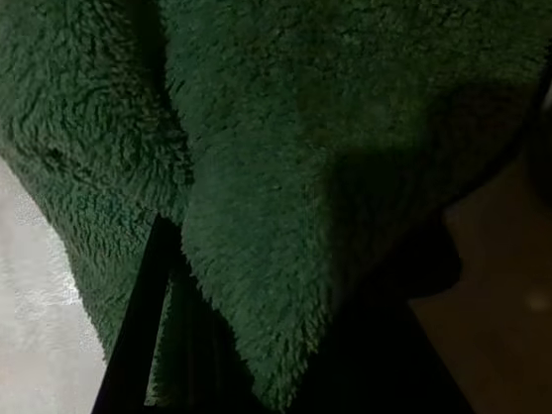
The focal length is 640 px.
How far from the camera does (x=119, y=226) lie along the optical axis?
123 mm

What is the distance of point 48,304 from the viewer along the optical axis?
0.308 metres

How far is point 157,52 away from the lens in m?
0.112

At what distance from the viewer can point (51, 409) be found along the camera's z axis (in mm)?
305

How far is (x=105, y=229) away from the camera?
0.125 meters

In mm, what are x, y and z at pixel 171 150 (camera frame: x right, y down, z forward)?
(-19, -10, 112)

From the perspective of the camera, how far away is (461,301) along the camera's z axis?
304mm

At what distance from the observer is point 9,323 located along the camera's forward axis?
1.011 feet

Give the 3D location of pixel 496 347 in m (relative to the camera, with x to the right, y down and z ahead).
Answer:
(0.100, 0.065, 0.302)

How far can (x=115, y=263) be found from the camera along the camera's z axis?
0.129 metres
